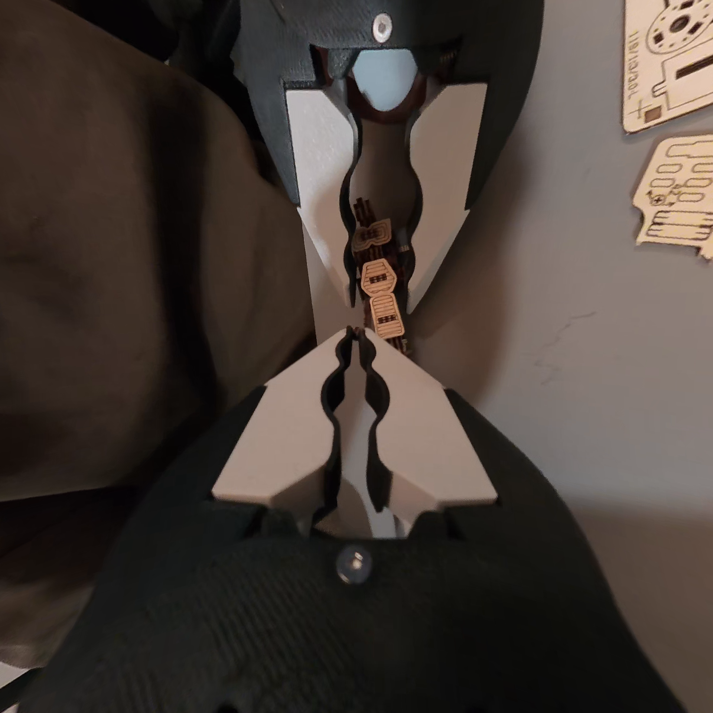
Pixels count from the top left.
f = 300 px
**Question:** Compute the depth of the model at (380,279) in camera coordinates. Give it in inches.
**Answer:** 6.3 inches.

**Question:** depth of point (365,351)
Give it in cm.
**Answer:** It's roughly 12.3 centimeters from the lens.

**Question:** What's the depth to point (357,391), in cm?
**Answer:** Maybe 22.4 centimeters.

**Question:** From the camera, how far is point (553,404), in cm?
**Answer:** It's roughly 13.7 centimeters from the lens.

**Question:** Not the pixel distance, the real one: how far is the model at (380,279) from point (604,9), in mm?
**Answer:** Straight line: 134 millimeters.

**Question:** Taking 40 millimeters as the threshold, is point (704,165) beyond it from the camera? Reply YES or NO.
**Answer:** YES

